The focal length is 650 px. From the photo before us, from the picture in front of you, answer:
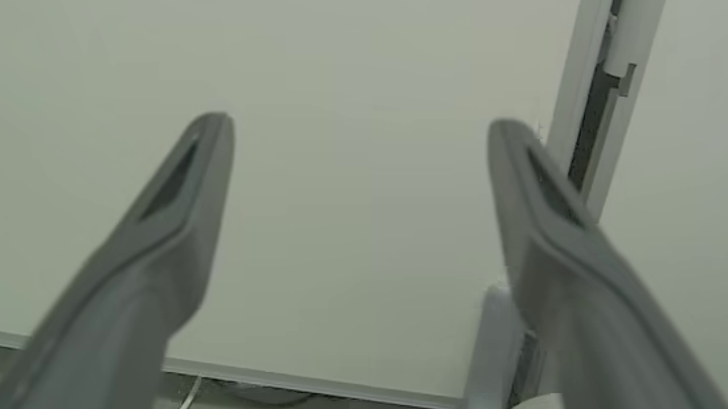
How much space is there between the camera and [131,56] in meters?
0.629

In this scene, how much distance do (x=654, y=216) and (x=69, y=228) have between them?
630 millimetres

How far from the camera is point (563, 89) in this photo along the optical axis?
628 millimetres

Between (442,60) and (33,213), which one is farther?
(33,213)

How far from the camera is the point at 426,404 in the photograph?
0.813m

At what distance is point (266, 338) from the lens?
0.777 m

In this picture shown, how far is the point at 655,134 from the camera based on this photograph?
0.644m

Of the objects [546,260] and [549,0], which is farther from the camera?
[549,0]

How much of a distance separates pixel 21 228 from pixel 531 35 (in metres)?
0.584

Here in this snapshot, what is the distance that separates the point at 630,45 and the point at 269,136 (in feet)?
1.211

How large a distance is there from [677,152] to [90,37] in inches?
23.62

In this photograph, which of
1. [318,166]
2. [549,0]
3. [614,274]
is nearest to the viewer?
[614,274]

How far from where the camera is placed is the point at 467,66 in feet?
2.036

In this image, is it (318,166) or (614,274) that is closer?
(614,274)

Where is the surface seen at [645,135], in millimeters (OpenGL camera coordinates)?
(282, 69, -645)

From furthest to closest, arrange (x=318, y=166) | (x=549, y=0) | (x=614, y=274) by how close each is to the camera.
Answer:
(x=318, y=166) > (x=549, y=0) > (x=614, y=274)

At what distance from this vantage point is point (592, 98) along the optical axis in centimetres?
64.3

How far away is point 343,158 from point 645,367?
1.991 ft

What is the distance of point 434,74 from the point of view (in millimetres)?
626

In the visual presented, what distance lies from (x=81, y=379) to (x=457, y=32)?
0.580 metres

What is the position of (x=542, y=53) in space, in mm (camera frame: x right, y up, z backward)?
(172, 146, -613)

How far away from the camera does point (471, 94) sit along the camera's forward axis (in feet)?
2.078

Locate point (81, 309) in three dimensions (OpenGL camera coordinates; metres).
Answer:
(-0.031, -0.011, -0.074)
